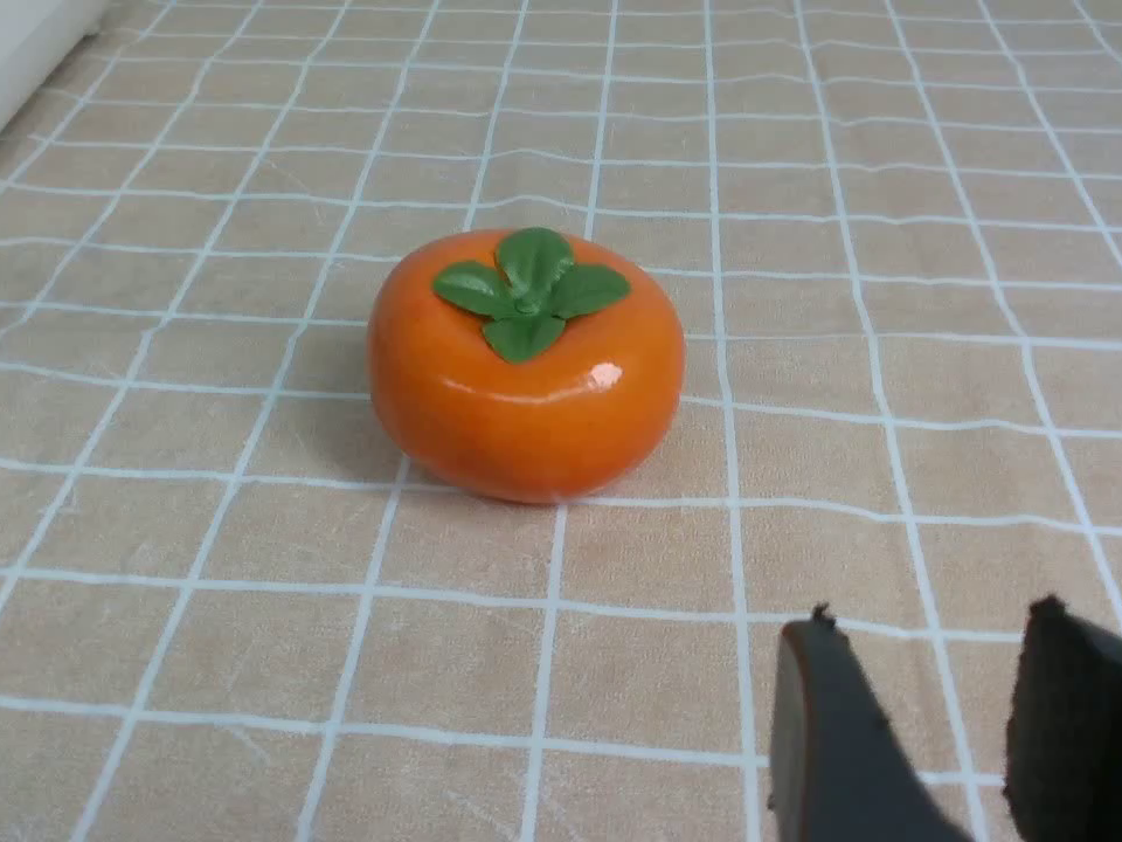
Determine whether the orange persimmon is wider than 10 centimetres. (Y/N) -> N
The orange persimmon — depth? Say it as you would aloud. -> twenty-seven centimetres
